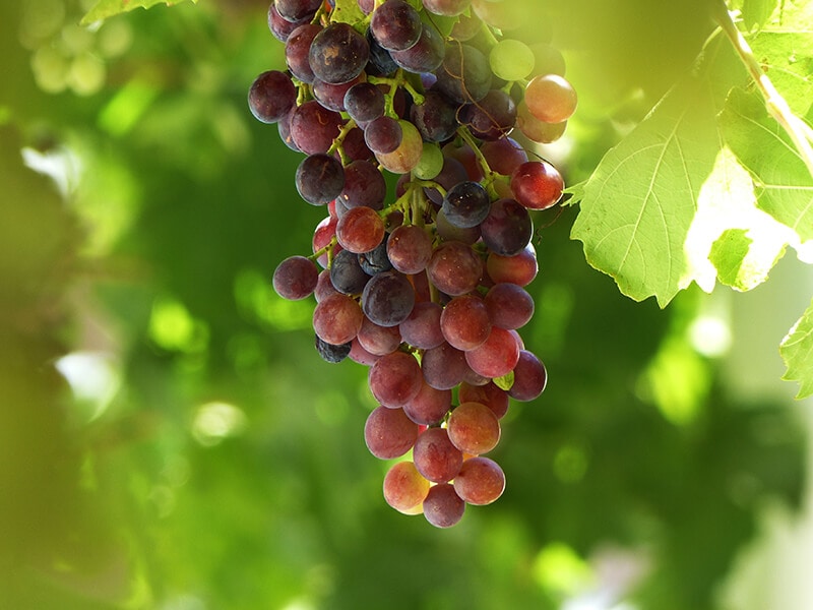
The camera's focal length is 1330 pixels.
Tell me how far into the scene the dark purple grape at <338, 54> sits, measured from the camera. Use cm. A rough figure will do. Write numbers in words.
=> Thirty-seven centimetres.
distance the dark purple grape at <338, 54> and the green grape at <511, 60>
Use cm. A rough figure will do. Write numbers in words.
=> Five centimetres.
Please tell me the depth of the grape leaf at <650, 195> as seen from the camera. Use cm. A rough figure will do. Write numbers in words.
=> Forty-two centimetres.
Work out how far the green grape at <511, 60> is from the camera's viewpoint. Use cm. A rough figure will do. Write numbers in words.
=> Thirty-eight centimetres.
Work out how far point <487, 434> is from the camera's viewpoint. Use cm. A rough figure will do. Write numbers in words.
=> Forty-two centimetres.
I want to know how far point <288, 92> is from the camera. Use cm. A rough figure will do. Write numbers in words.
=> Forty-two centimetres.
